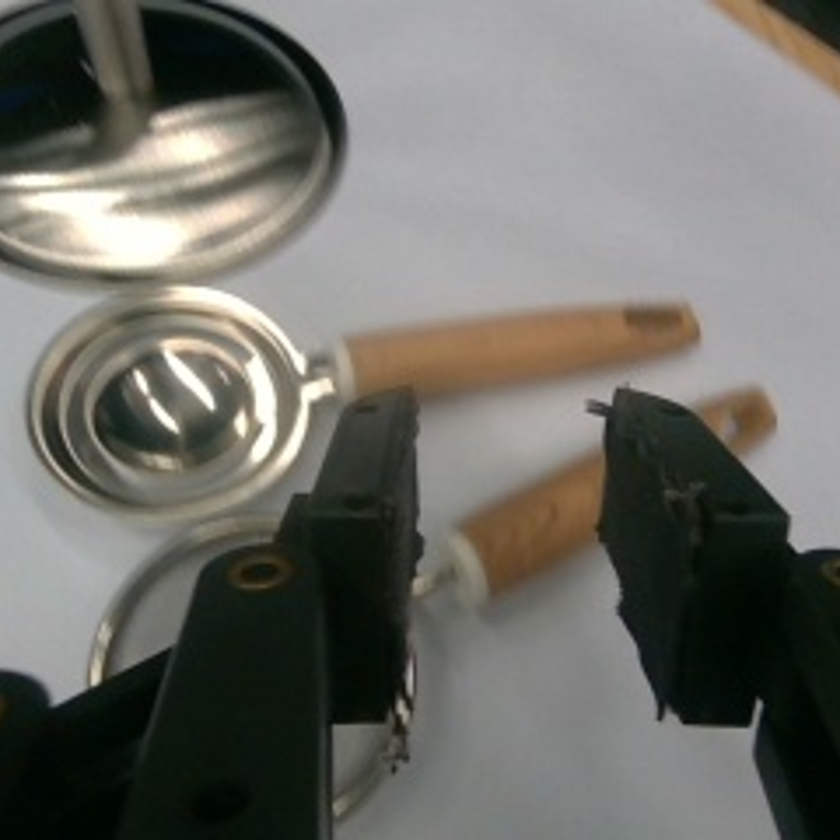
I need the width of the wooden handle at pixel (x=467, y=355). Use inches. 0.7
